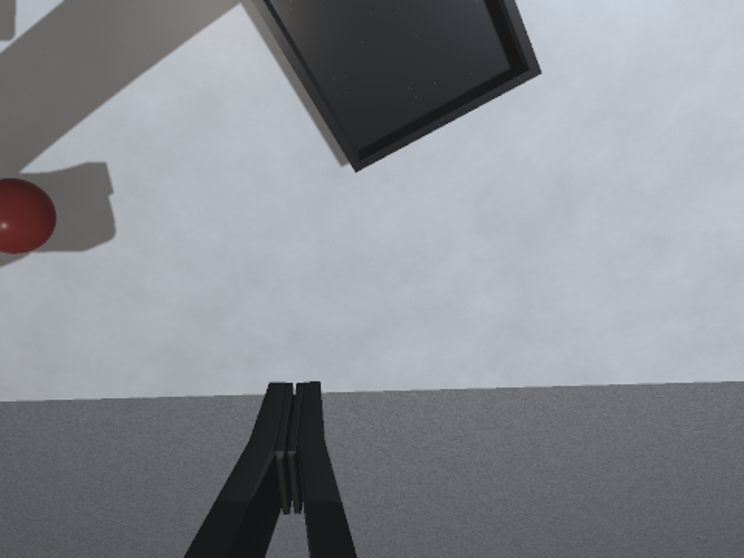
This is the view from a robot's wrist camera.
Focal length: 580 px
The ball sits 41.2 cm from the camera.
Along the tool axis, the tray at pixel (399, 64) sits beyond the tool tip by 32.1 cm.
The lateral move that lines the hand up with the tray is 4.4 cm right.
